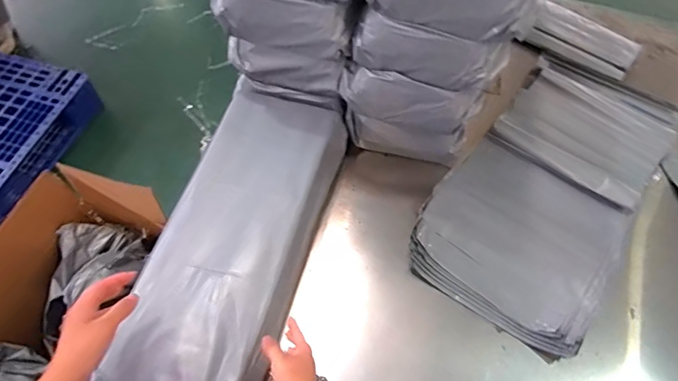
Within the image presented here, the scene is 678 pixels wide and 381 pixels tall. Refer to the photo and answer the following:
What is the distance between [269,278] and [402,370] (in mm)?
278

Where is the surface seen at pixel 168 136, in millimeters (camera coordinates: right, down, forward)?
(-758, -234, 2058)

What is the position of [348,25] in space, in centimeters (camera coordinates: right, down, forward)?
(1.8, -27.6, 78.1)

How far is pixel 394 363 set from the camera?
74.9 centimetres

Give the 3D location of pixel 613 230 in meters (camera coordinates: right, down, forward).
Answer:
(0.566, 0.084, 0.902)

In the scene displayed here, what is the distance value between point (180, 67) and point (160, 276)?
5.629ft

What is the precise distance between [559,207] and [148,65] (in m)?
1.900

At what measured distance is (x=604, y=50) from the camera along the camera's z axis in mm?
1148

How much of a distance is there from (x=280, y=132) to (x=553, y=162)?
58.9 cm

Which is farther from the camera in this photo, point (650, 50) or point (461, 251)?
point (650, 50)

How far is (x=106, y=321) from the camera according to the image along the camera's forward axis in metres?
0.500

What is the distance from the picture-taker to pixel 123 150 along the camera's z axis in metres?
1.981

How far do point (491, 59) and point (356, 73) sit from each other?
0.769ft

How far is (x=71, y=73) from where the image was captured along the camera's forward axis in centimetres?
196.4

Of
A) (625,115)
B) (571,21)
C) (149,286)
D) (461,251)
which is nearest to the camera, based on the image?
(149,286)

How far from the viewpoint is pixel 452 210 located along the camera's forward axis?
901mm

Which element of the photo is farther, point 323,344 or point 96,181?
point 96,181

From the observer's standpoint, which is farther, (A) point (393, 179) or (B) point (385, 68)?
(A) point (393, 179)

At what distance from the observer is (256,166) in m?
0.815

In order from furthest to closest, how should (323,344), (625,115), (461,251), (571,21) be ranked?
1. (571,21)
2. (625,115)
3. (461,251)
4. (323,344)

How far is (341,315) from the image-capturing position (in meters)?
0.794

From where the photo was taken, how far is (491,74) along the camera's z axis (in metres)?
0.761

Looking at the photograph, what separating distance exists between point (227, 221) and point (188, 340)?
202mm
